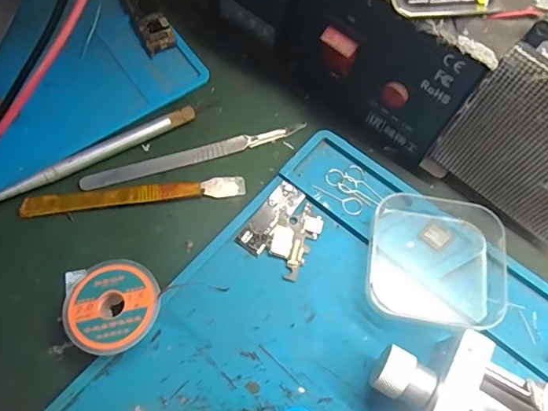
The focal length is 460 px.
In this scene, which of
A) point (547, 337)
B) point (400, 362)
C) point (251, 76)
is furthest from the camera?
point (251, 76)

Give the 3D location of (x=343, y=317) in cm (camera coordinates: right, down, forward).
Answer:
(3.4, 5.5, 22.4)

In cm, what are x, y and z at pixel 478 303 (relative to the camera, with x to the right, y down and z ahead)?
(9.8, 4.8, 22.5)

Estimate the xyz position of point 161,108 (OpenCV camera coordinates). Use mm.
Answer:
(-67, -57, 269)

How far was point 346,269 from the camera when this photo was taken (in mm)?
234

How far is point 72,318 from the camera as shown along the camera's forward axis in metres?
0.21

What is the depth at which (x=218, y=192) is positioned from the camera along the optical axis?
0.815ft

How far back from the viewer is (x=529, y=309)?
0.759 feet

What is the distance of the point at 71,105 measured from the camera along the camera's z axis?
27.4 centimetres

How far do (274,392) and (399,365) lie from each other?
58 mm

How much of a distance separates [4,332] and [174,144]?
131 millimetres

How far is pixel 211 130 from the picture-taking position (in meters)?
0.27

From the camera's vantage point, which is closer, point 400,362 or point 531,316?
point 400,362

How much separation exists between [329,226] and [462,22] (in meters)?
0.11

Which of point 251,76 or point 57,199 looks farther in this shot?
point 251,76

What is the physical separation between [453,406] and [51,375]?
178 mm

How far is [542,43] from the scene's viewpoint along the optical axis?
0.20 meters

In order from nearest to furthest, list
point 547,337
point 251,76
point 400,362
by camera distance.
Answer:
1. point 400,362
2. point 547,337
3. point 251,76

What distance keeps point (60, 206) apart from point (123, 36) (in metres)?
0.12

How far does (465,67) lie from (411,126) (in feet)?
0.16

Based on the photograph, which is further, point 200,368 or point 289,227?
point 289,227

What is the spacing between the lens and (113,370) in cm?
20.8

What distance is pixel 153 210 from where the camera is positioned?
24.5 cm
